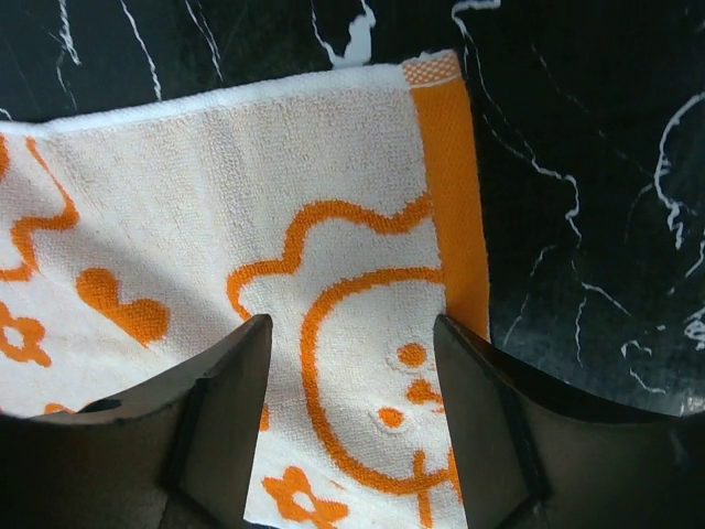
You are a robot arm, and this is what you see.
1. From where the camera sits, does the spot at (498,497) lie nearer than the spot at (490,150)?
Yes.
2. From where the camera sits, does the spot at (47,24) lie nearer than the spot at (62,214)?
Yes.
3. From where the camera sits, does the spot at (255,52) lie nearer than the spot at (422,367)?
Yes.
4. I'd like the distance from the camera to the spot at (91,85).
0.148 meters.
